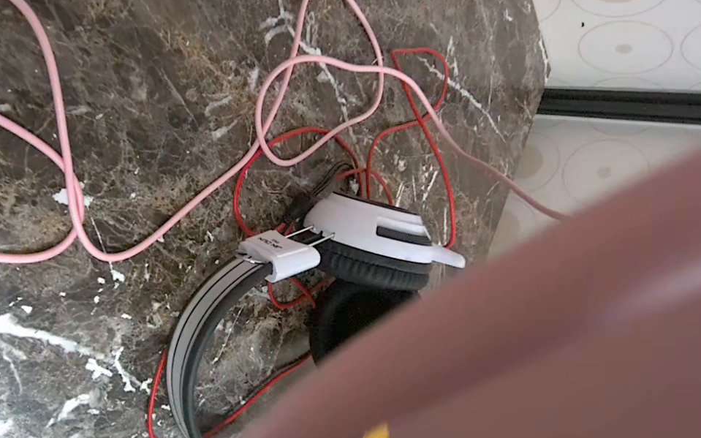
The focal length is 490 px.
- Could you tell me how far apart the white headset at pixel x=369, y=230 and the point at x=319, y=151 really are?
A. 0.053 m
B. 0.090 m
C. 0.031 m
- B
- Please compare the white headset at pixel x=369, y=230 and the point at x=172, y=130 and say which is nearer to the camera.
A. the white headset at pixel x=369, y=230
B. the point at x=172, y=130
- B
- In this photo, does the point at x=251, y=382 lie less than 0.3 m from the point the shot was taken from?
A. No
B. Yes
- A
